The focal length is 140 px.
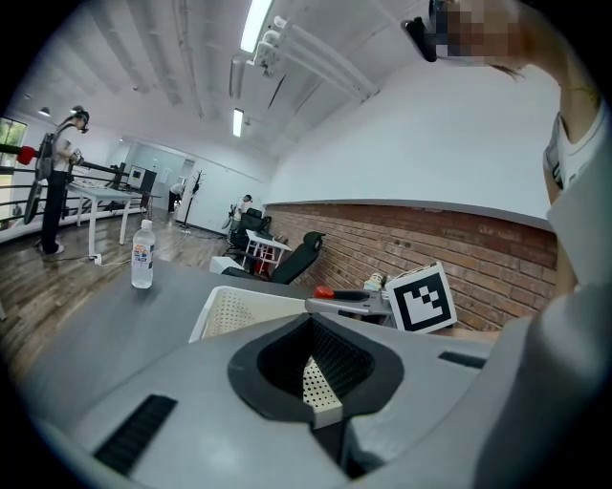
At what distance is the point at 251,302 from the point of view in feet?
1.018

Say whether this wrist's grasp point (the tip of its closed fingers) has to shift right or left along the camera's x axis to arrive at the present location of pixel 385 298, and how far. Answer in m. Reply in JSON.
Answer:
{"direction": "right", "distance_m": 0.092}

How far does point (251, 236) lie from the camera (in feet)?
6.437

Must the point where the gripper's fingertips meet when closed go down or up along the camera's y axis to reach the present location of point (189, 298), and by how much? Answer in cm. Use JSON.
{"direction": "down", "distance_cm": 12.2}

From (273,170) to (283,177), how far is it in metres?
1.791

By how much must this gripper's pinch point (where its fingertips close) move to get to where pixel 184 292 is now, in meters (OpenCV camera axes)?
(-0.408, 0.109, 0.264)

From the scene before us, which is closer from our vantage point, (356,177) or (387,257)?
(387,257)

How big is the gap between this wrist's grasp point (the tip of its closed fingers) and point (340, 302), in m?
0.095

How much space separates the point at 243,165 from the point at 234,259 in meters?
3.208

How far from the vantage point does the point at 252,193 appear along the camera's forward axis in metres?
4.498

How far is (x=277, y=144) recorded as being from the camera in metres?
3.663

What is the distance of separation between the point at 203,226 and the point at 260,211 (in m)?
2.363

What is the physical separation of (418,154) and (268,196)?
4011 millimetres

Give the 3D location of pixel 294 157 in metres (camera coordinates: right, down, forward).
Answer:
(-0.299, -1.944, 2.991)

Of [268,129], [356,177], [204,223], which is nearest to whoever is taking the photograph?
[356,177]

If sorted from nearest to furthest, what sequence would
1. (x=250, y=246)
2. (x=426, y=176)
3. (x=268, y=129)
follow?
(x=426, y=176) → (x=250, y=246) → (x=268, y=129)

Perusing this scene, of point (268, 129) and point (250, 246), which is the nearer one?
point (250, 246)

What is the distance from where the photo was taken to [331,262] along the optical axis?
131.2 cm

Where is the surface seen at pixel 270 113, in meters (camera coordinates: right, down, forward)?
(-0.792, -2.777, 2.431)

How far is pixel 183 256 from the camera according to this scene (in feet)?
6.700

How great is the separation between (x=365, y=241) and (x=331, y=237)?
1.359 ft

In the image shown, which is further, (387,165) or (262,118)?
(262,118)

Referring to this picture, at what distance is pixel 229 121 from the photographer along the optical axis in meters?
3.270

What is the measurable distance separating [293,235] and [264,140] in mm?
3411

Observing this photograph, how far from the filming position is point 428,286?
123mm

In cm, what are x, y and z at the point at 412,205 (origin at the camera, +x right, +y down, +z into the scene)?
(62.9, -22.2, 74.2)

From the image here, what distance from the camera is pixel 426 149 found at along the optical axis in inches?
24.68
